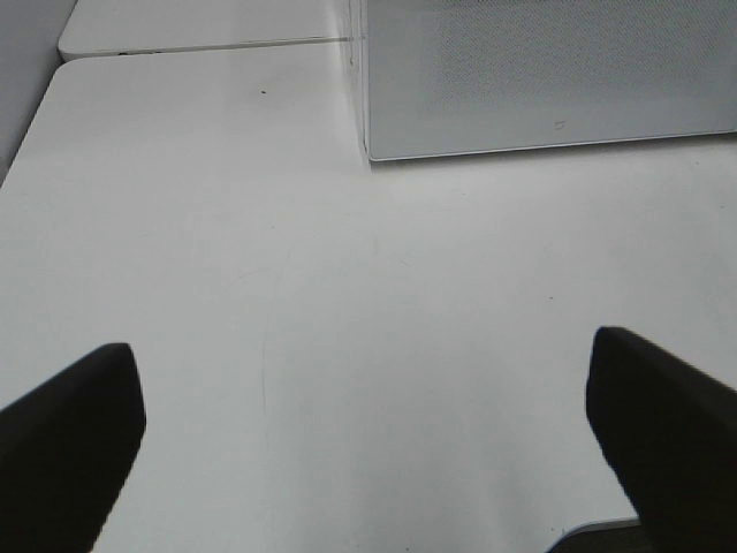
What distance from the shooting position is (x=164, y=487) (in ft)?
1.154

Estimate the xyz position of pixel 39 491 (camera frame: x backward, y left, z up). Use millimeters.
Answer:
(-86, 49, -36)

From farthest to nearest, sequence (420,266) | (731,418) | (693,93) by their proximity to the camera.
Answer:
(693,93), (420,266), (731,418)

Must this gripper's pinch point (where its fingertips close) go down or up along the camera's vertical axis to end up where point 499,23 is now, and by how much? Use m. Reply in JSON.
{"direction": "up", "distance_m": 0.205}

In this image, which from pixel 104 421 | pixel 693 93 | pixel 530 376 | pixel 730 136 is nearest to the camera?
pixel 104 421

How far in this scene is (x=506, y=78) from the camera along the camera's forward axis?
0.473m

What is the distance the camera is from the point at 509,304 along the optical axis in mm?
435

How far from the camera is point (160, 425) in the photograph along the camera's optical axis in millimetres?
378

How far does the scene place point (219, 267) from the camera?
46.7 centimetres

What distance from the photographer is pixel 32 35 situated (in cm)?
64.5

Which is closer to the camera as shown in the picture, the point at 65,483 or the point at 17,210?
the point at 65,483

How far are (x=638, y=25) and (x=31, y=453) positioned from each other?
492 millimetres

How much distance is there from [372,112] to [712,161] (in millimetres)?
322

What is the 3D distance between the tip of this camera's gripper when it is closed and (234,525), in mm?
263

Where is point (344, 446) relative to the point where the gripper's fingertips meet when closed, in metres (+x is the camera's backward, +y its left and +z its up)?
(-0.245, 0.014, -0.093)

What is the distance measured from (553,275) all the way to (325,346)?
188mm

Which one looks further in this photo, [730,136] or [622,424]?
[730,136]

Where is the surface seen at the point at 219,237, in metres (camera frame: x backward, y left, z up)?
(-0.490, 0.127, 0.012)

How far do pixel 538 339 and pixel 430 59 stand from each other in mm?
231

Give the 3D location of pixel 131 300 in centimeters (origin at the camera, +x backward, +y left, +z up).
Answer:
(-44.7, 18.4, -3.8)

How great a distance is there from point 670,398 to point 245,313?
0.372 m

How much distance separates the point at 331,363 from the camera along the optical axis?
40.6cm

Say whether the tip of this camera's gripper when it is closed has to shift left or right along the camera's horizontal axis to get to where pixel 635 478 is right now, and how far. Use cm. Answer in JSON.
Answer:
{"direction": "right", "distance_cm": 5.0}

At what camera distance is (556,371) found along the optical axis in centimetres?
39.7

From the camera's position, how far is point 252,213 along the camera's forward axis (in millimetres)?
507

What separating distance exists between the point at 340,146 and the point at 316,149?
0.024m

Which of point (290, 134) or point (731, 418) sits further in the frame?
point (290, 134)
